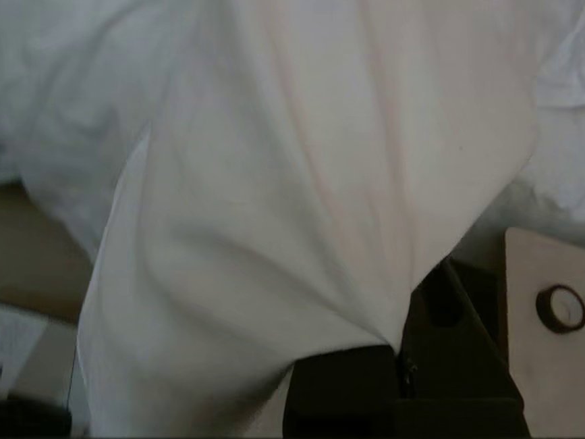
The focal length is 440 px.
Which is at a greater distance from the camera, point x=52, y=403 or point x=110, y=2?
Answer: point x=52, y=403
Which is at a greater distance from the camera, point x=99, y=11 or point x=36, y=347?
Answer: point x=36, y=347
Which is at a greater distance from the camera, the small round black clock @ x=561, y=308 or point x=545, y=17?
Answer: point x=545, y=17
